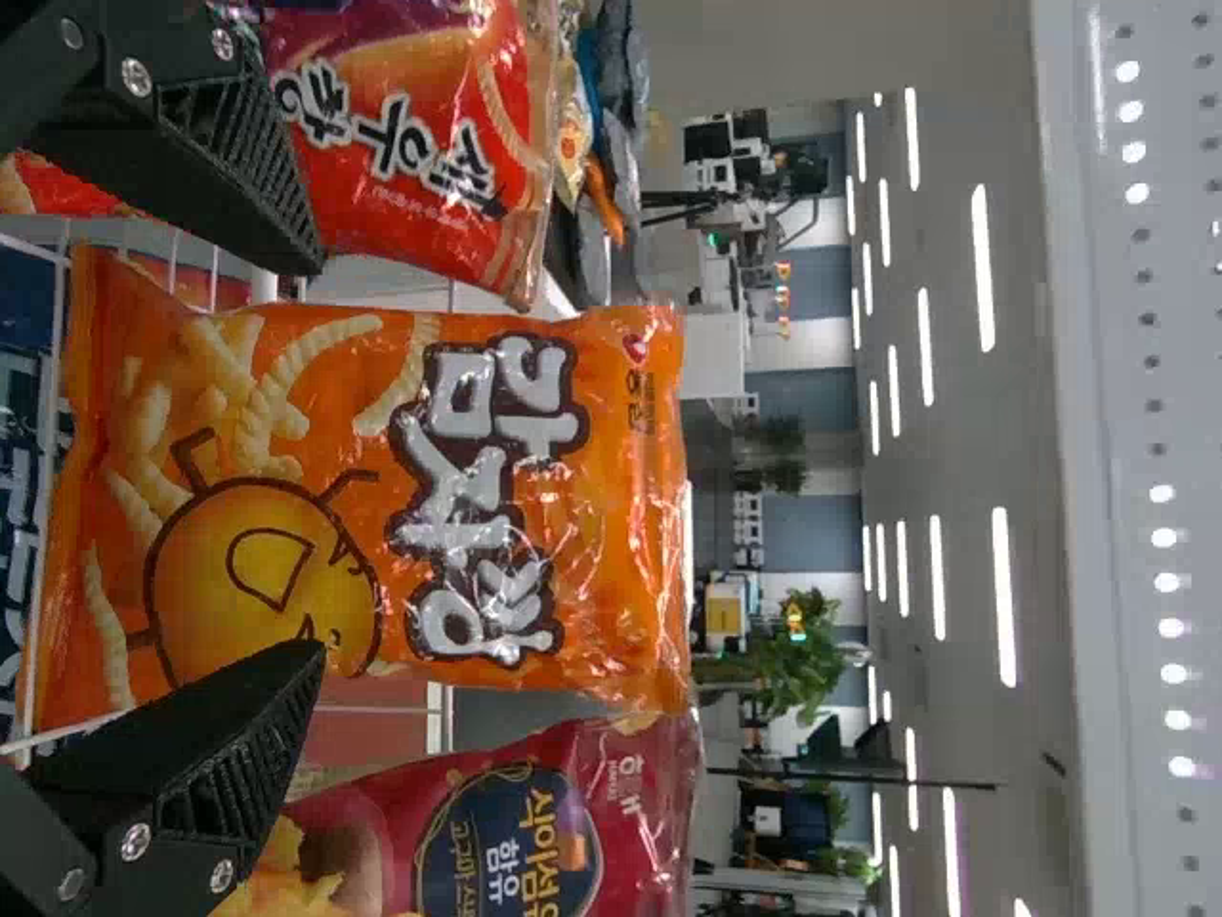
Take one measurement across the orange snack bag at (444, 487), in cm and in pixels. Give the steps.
Physical size ≈ 22.3 cm
Endpoints: (58, 487), (682, 487)
Apparent size = 682 − 58 = 624 px
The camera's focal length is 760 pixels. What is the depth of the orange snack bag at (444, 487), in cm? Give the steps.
Distance from the camera = focal length × physical size ÷ apparent size = 760 × 22.3 ÷ 624 = 27.2 cm
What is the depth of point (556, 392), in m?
0.28
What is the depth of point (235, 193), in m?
0.12
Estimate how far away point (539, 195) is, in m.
0.32
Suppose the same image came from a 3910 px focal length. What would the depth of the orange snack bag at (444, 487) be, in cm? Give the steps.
Distance from the camera = focal length × physical size ÷ apparent size = 3910 × 22.3 ÷ 624 = 139.7 cm
